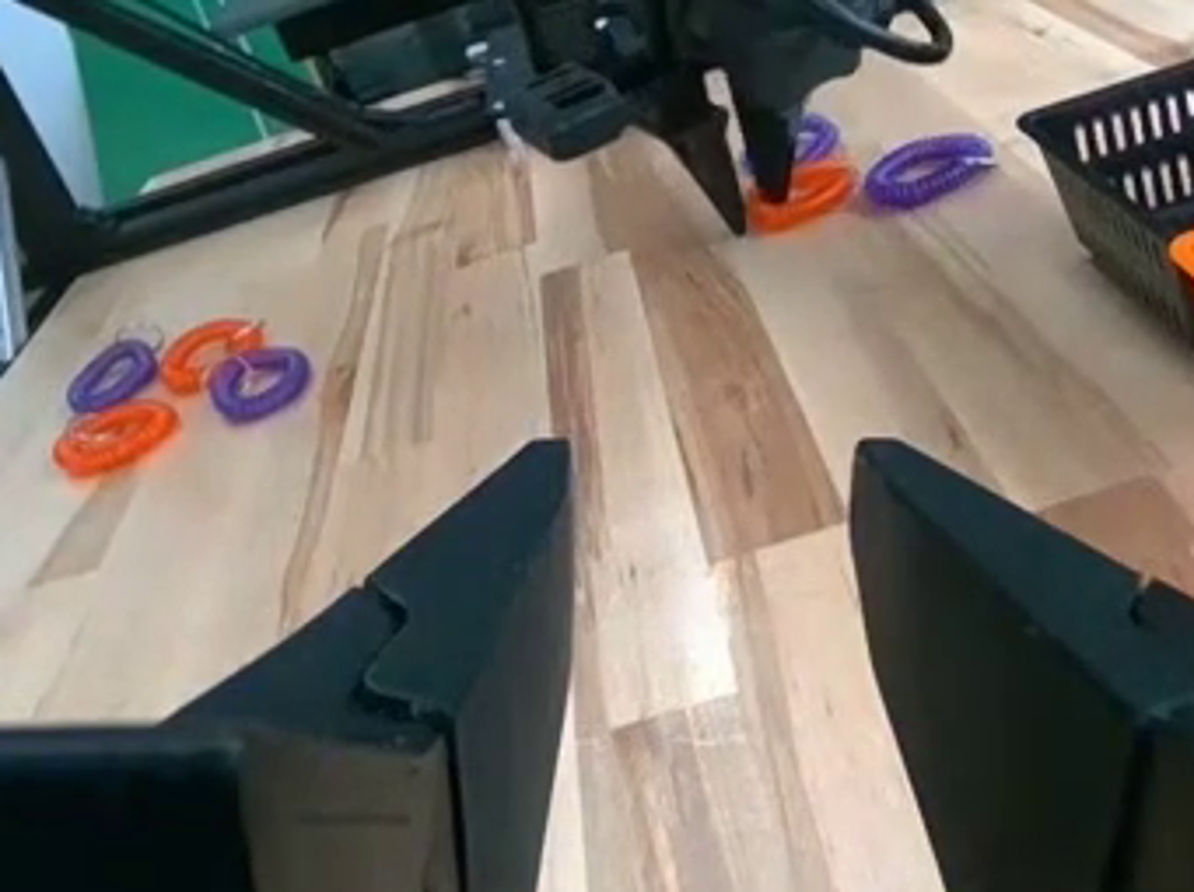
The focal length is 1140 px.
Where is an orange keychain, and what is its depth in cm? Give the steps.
Location: (218, 341)
Edge pixels: (165, 382), (243, 323)
Apparent span = √((243 − 165)² + (382 − 323)²) = 98 px
Actual span ≈ 4.7 cm
Distance from the camera = focal length × actual span ÷ apparent span = 1140 × 4.7 ÷ 98 = 54.7 cm
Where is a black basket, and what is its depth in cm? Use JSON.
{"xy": [1157, 145], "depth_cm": 40.7}
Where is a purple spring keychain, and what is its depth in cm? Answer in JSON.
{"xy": [933, 166], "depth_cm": 50.8}
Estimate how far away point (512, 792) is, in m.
0.074
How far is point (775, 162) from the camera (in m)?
0.499
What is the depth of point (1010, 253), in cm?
43.3
